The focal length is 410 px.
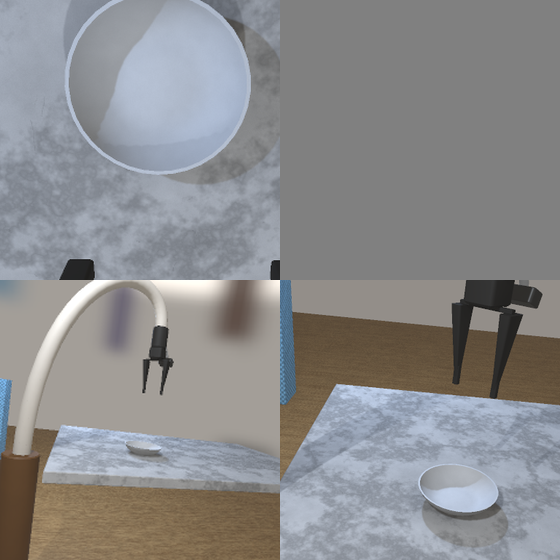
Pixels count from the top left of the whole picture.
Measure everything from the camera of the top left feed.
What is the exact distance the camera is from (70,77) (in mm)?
318

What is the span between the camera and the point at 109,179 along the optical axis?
376 mm

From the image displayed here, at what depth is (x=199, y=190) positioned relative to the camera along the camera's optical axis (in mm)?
372

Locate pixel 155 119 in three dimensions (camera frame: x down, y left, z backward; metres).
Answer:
(-0.017, -0.014, -0.350)

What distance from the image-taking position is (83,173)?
37.6 cm

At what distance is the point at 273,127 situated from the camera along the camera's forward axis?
0.35 m

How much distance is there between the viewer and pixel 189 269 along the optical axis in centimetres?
40.0

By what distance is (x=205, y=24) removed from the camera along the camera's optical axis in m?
0.31

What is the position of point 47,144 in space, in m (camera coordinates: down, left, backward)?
(0.004, 0.080, -0.370)

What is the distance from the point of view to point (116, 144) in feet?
1.13
